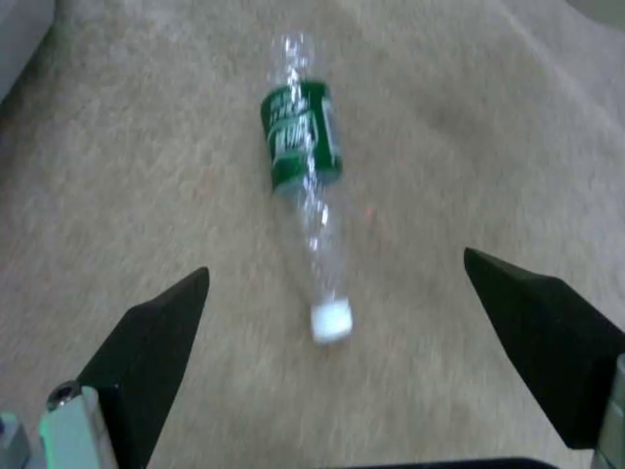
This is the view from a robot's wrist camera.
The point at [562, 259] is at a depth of 36 centimeters.
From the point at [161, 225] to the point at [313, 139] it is 12 centimeters.
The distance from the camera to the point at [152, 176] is 24 centimeters.
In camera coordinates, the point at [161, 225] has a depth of 24 centimeters.
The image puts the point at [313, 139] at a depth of 24 centimeters.
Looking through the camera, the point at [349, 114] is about 31 centimeters away.
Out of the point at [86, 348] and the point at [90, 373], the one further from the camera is the point at [86, 348].
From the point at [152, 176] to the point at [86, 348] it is 10 centimeters.
